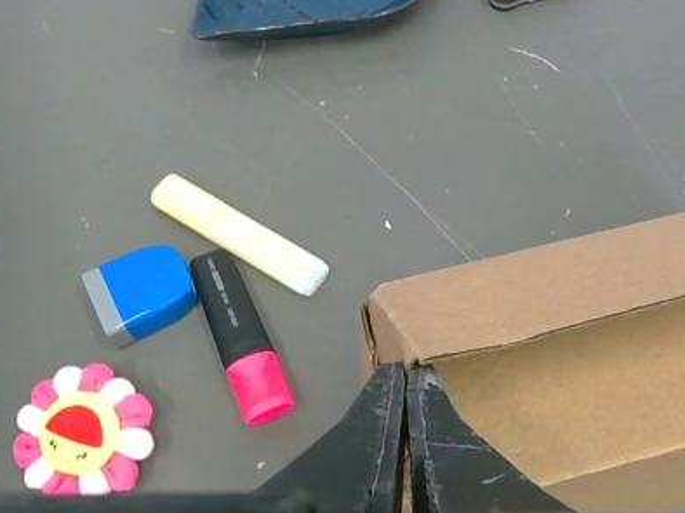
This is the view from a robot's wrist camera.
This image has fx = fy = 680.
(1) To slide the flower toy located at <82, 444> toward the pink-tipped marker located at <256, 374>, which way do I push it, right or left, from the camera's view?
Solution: right
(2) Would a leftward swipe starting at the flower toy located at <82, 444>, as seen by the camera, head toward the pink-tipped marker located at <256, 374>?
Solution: no
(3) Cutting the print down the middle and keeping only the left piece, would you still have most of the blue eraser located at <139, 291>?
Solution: yes
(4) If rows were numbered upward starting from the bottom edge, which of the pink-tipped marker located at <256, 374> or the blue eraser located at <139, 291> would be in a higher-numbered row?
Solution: the blue eraser
